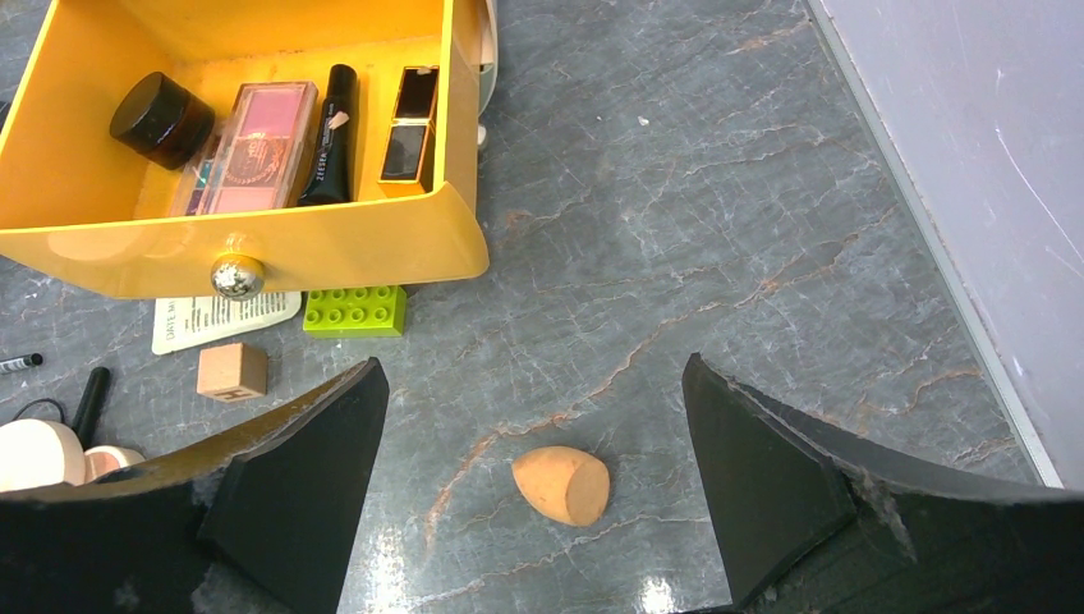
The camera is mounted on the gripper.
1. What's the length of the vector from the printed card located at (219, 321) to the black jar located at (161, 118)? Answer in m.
Roughly 0.151 metres.
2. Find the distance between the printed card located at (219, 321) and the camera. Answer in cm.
The camera is 39.5 centimetres from the printed card located at (219, 321).
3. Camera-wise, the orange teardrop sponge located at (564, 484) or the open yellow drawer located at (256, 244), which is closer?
That would be the open yellow drawer.
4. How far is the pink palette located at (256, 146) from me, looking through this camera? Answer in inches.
Close to 11.8 inches.
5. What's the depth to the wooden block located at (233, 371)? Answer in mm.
Depth: 350 millimetres.
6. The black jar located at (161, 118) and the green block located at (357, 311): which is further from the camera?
The green block is the more distant one.
